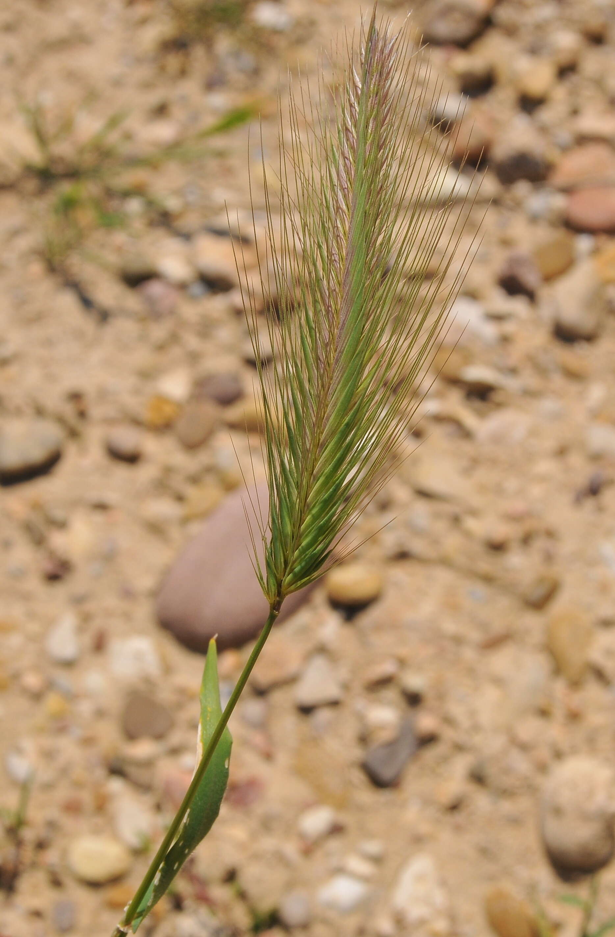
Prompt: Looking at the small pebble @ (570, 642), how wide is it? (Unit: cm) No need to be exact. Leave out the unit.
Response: 1

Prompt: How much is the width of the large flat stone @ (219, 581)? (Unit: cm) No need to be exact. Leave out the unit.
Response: 3

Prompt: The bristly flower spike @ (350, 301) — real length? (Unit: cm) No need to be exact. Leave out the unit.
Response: 9

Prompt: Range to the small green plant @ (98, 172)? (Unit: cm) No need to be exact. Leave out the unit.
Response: 36

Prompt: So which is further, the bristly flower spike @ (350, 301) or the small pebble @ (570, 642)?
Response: small pebble

